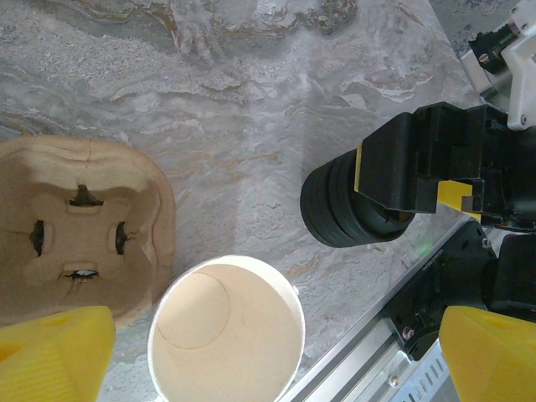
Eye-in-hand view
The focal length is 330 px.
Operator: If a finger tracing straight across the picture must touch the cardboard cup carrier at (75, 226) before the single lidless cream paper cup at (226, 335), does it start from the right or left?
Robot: left
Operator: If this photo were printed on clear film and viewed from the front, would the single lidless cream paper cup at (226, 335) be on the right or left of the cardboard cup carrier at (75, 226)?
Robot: right
